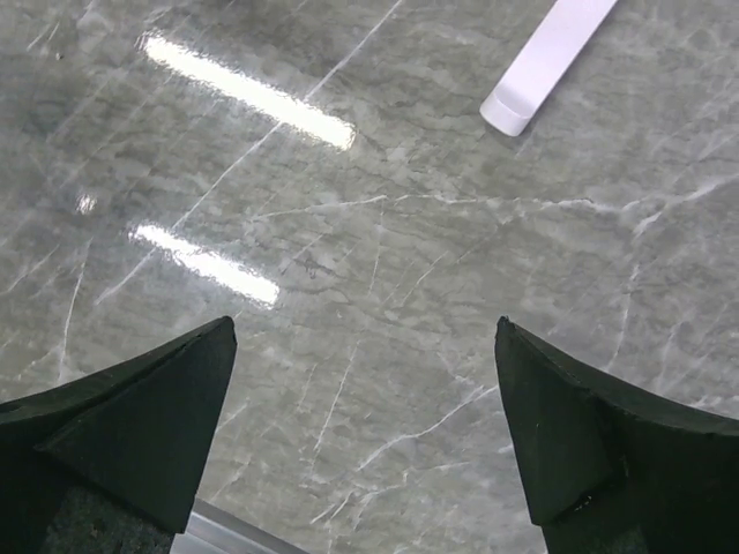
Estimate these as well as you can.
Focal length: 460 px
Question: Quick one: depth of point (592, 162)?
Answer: From the viewpoint of this photo, point (592, 162) is 29.5 centimeters away.

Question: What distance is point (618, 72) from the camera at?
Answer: Point (618, 72) sits 28.8 centimeters from the camera.

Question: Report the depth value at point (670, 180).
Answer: The camera sees point (670, 180) at a depth of 29.3 centimeters.

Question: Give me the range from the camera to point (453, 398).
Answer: Point (453, 398) is at a depth of 31.9 centimeters.

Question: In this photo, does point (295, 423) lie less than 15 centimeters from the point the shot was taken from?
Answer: Nope

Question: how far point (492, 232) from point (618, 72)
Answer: In the real scene, point (492, 232) and point (618, 72) are separated by 12.9 centimeters, point to point.

